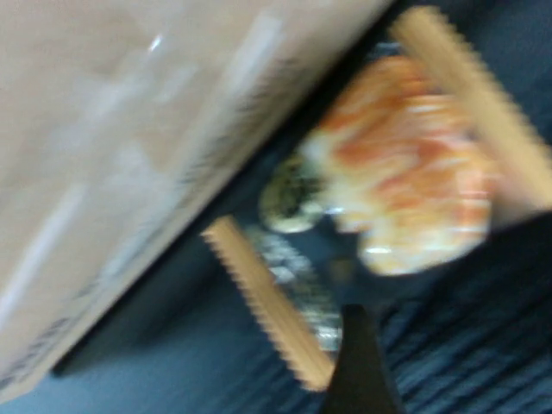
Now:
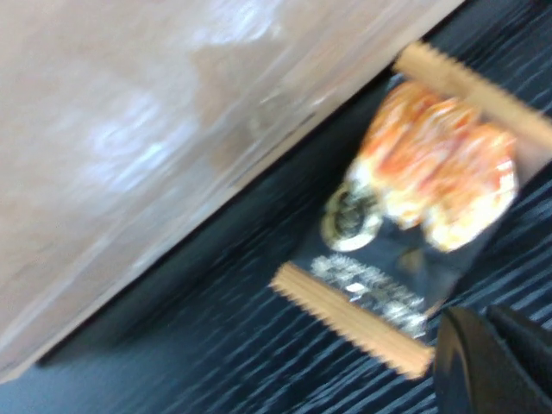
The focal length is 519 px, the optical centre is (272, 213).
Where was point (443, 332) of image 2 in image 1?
on the gripper
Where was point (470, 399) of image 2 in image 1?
on the gripper
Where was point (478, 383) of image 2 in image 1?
on the gripper
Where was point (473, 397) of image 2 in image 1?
on the gripper
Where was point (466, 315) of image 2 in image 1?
on the gripper
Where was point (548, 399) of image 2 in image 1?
on the gripper
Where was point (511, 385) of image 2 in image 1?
on the gripper
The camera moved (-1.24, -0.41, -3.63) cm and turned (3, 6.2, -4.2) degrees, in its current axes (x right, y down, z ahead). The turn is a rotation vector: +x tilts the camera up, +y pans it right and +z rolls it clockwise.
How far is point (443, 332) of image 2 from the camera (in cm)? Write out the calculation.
Same point in image 1: it moves with the camera, so can't triangulate
Estimated depth ≈ 10.8 cm
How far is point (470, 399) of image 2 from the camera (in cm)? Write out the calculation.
Same point in image 1: it moves with the camera, so can't triangulate
Estimated depth ≈ 7.8 cm
